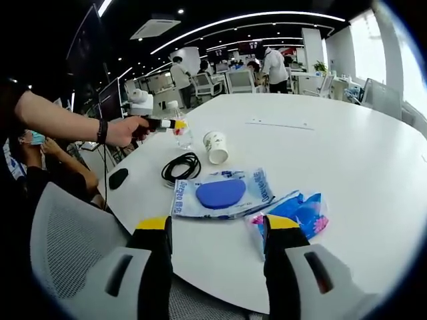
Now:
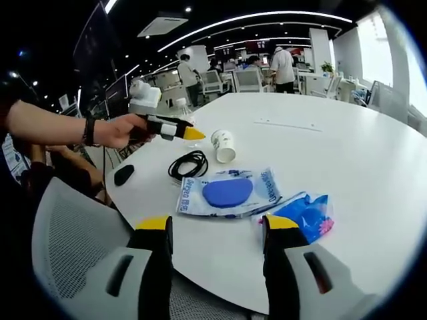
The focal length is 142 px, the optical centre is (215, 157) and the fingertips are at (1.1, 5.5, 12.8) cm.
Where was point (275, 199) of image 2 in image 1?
[268, 199]
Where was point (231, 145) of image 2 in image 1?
[223, 146]
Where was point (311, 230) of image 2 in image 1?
[305, 229]
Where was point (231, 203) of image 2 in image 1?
[224, 203]
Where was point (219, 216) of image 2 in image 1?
[212, 217]
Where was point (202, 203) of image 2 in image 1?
[196, 205]
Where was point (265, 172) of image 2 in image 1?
[257, 172]
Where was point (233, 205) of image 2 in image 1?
[226, 205]
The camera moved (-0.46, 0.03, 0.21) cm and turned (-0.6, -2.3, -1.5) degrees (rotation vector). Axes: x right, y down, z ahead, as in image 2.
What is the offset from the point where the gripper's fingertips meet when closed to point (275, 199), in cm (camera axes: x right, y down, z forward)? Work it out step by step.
Match in image 1: (268, 199)
Lens distortion: small
Without the rotation = (268, 199) rotated by (0.6, 2.3, 1.5) degrees = (273, 200)
Shift in x = 273 - 275 = -2 px, too small to triangulate
Depth ≈ 23.9 cm
Right of the camera ≈ 11.1 cm
Down from the camera ≈ 7.8 cm
From the fingertips = (right, down, depth) - fingertips = (11.1, 7.8, 23.9) - (1.1, 5.5, 12.8) = (10.0, 2.3, 11.1) cm
Would the fingertips close on that exact spot? no
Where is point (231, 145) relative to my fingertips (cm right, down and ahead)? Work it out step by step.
Match in image 1: (223, 146)
Lens distortion: small
Without the rotation = (223, 146) rotated by (0.6, 2.3, 1.5) degrees = (229, 145)
Shift in x = 229 - 231 = -2 px, too small to triangulate
Depth ≈ 36.7 cm
Right of the camera = (x - centre x) · depth / focal length = (231 - 215) · 36.7 / 142 = 4.1 cm
Down from the camera = (y - centre y) · depth / focal length = (145 - 157) · 36.7 / 142 = -3.1 cm
From the fingertips = (right, down, depth) - fingertips = (4.1, -3.1, 36.7) - (1.1, 5.5, 12.8) = (3.0, -8.6, 23.9) cm
Would the fingertips close on that exact spot? no
